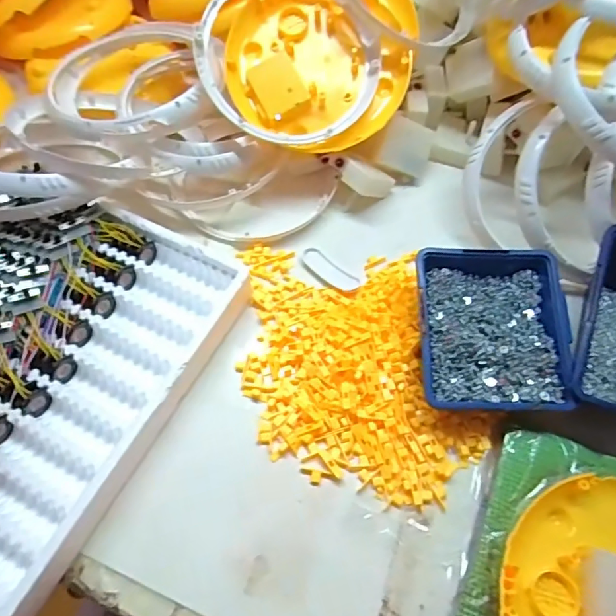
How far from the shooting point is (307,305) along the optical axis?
461 mm

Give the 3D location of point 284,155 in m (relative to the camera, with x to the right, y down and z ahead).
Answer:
(-0.026, -0.166, 0.532)

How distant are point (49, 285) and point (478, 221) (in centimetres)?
40.7

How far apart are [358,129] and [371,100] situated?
3.2cm

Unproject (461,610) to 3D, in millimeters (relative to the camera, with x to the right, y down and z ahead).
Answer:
(107, 210, 341)

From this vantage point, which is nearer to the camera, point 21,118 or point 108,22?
point 21,118

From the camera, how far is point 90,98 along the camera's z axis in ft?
1.819

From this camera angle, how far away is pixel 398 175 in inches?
21.29

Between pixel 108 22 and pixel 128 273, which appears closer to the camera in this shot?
pixel 128 273

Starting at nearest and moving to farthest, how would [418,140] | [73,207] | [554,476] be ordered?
[554,476], [73,207], [418,140]

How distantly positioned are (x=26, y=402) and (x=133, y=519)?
0.128 m

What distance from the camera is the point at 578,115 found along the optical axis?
400 mm

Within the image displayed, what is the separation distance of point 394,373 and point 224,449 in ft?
0.511

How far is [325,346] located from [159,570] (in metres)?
0.217

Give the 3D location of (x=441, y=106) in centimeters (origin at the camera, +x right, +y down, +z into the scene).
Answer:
(14.9, -22.4, 54.6)

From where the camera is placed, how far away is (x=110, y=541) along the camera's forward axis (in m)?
0.368

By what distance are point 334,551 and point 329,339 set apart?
0.561 feet

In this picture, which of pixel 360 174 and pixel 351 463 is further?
pixel 360 174

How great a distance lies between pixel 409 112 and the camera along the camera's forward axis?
1.756 feet

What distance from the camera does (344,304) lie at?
0.464m

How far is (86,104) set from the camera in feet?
1.809

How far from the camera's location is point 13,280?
0.427m

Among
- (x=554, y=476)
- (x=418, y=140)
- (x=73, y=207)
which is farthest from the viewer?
(x=418, y=140)
